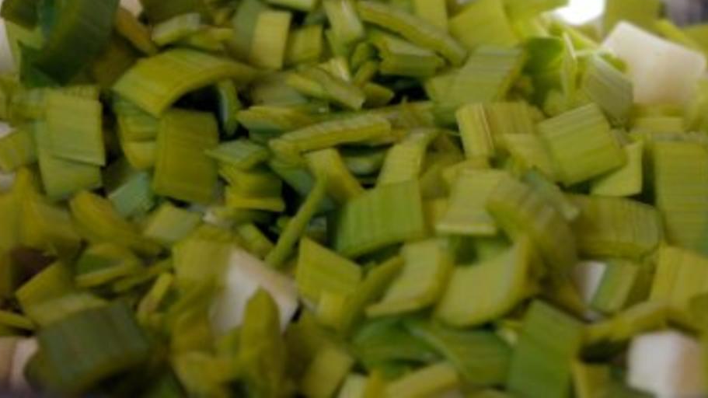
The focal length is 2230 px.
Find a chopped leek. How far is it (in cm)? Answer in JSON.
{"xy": [77, 5], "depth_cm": 40.0}
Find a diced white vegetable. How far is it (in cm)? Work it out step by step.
Position in the image: (656, 64)
Edge pixels: (609, 33), (692, 89)
Size in pixels = √((692 − 609)² + (89 − 33)²) = 100 px
Actual size ≈ 2.0 cm
Depth = focal length × actual size ÷ size in pixels = 2230 × 2.0 ÷ 100 = 44.6 cm
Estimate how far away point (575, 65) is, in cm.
42.9
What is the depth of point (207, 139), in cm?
40.0
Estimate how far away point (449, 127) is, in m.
0.411
